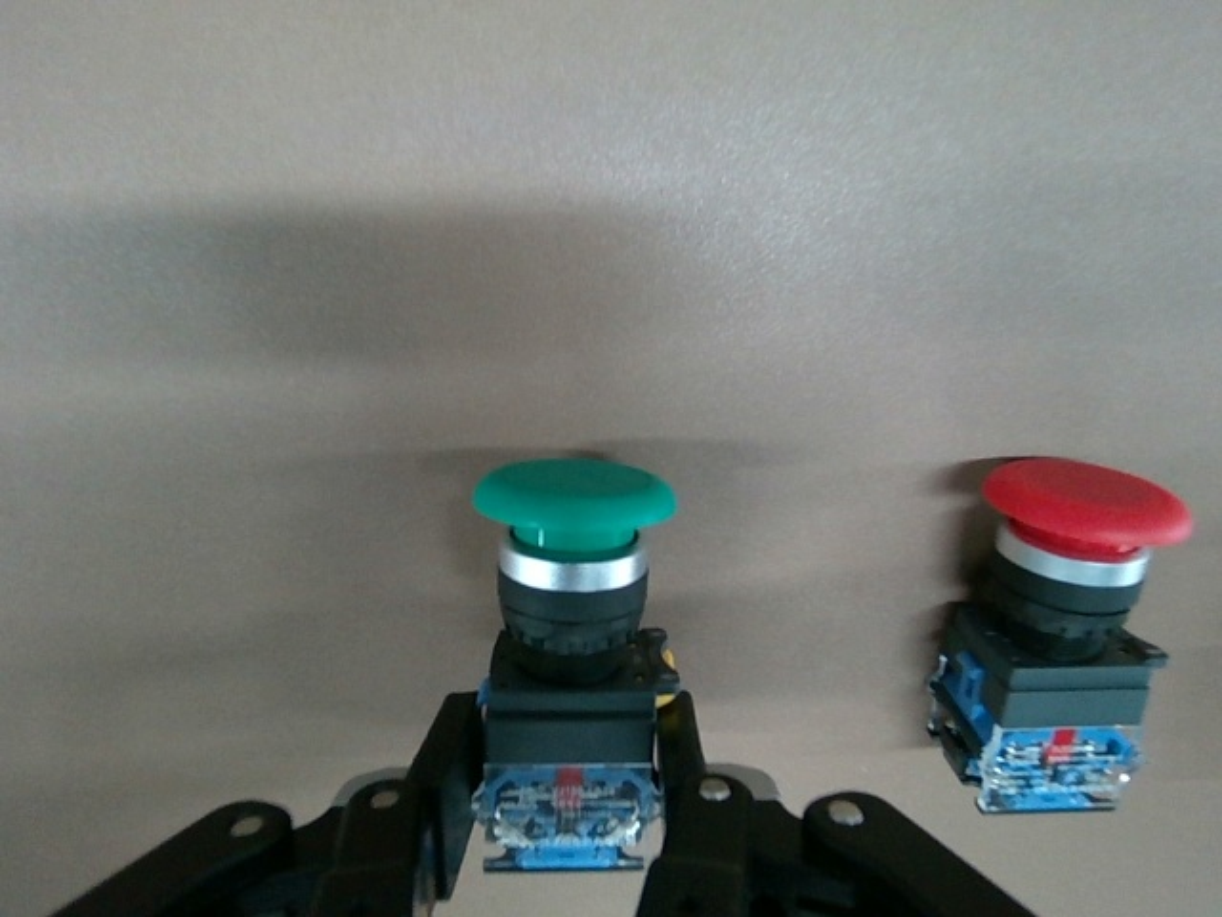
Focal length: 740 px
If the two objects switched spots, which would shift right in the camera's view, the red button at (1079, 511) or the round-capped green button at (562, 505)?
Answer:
the round-capped green button
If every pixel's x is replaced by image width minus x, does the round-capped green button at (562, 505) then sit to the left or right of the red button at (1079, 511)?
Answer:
right
